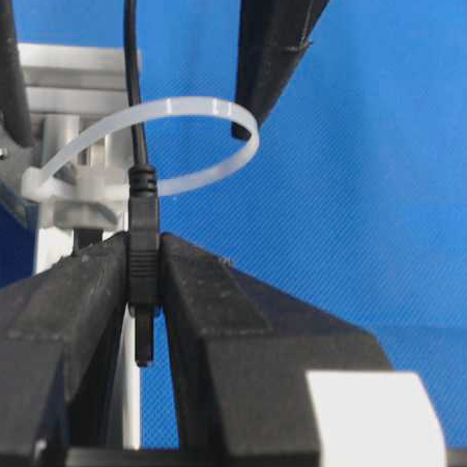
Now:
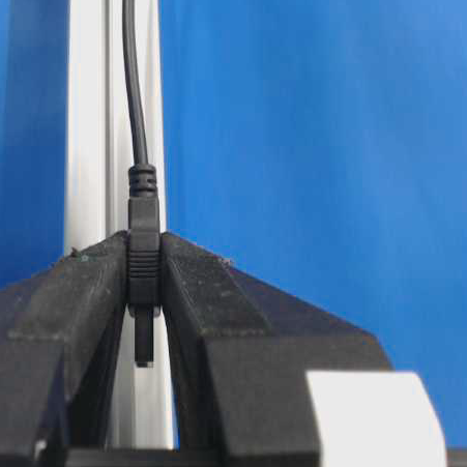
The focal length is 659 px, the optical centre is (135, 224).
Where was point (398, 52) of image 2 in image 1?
out of view
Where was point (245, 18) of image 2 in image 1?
hidden
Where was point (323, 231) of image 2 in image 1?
out of view
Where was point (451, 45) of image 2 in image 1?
out of view
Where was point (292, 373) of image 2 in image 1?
on the gripper
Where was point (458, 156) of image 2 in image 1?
out of view
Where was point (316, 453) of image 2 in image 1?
on the gripper
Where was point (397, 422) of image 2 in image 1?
on the gripper
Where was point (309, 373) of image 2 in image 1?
on the gripper
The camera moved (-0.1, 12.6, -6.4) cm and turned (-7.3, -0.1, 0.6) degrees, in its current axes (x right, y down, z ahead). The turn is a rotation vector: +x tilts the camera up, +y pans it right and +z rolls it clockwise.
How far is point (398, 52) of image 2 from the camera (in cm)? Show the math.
Match in image 1: out of view, so can't triangulate
Depth by eye ≈ 26.6 cm
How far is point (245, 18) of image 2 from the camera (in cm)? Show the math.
Match in image 1: hidden, so can't triangulate
Depth by eye ≈ 26.1 cm
